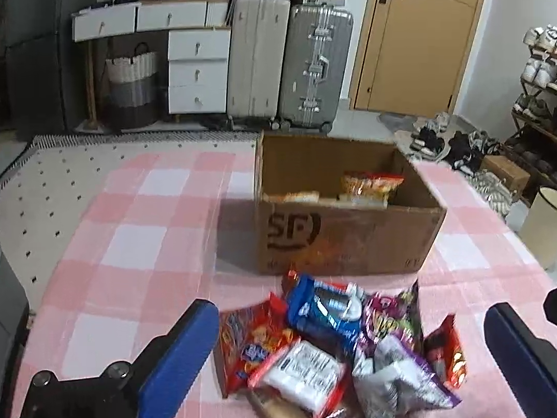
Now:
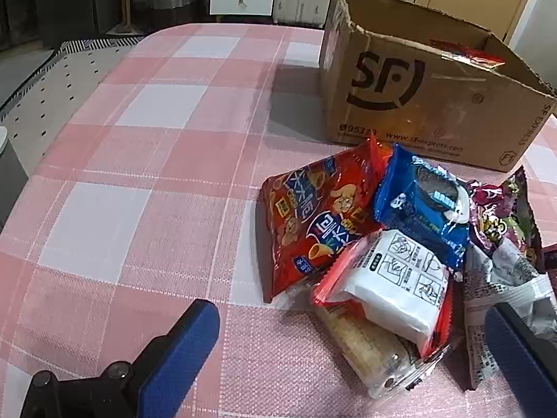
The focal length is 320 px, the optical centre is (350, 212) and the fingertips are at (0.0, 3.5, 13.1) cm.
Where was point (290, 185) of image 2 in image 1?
[229, 322]
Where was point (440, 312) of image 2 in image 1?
[329, 396]
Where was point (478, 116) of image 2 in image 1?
[374, 239]
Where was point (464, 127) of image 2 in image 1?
[365, 249]
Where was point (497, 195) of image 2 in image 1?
[391, 303]
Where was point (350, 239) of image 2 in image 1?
[268, 355]
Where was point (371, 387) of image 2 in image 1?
out of view
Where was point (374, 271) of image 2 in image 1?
[283, 370]
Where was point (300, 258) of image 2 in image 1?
[240, 371]
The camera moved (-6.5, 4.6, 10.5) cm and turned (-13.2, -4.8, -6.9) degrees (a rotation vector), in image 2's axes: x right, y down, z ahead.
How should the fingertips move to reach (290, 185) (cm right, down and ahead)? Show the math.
In image 1: (229, 322)
Lens distortion: too large to triangulate
Depth ≈ 21.5 cm
Right of the camera = (x - centre x) × depth / focal length = (290 - 350) × 21.5 / 320 = -4.0 cm
Down from the camera = (y - centre y) × depth / focal length = (185 - 212) × 21.5 / 320 = -1.8 cm
From the fingertips = (right, down, depth) - fingertips = (-4.0, -1.8, 21.5) - (0.0, 3.5, 13.1) = (-4.0, -5.3, 8.4) cm
Would the fingertips close on that exact spot? no
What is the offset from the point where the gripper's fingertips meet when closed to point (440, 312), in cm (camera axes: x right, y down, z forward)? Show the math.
In image 1: (329, 396)
Lens distortion: too large to triangulate
Depth ≈ 17.4 cm
Right of the camera ≈ 5.2 cm
Down from the camera ≈ 5.8 cm
From the fingertips = (right, down, depth) - fingertips = (5.2, 5.8, 17.4) - (0.0, 3.5, 13.1) = (5.2, 2.3, 4.3) cm
Would the fingertips close on that exact spot? no
